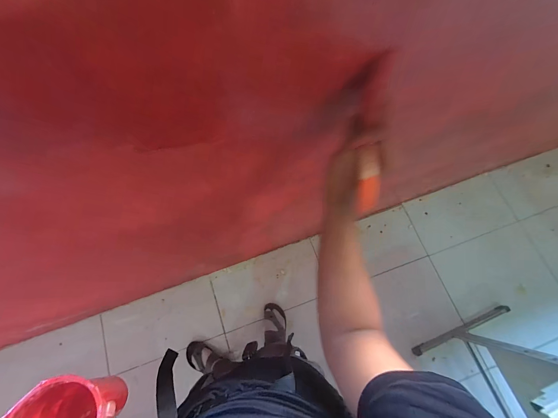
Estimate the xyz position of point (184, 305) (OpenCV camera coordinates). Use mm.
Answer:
(-505, 514, 1326)

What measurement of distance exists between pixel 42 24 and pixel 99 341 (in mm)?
1606

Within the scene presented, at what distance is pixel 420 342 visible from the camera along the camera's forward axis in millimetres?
1263

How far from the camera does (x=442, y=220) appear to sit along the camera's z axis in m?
1.410

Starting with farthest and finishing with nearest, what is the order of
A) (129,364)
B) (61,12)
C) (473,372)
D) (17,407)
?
(129,364), (473,372), (17,407), (61,12)

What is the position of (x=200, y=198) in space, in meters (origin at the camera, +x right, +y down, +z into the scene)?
(-0.154, -0.021, 0.487)

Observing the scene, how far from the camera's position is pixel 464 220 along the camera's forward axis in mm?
1432

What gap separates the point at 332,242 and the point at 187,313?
1.197 m

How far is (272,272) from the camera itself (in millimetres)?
1364

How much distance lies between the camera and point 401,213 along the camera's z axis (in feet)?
4.650

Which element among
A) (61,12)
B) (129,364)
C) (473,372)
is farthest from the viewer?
(129,364)

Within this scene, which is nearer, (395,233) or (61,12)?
(61,12)

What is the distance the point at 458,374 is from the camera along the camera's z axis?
1195 millimetres

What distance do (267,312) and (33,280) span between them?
3.580 ft

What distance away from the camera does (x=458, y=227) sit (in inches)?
56.32

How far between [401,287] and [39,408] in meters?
1.461

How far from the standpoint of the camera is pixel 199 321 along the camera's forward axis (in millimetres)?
1287

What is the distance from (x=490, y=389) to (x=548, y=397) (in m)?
0.627

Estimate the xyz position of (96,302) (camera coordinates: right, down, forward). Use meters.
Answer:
(-0.950, 0.488, 1.294)

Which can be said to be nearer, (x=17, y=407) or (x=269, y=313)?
(x=17, y=407)

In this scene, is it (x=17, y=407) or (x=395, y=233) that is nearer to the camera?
(x=17, y=407)

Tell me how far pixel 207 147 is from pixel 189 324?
1.220 metres

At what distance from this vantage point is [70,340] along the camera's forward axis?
1290mm
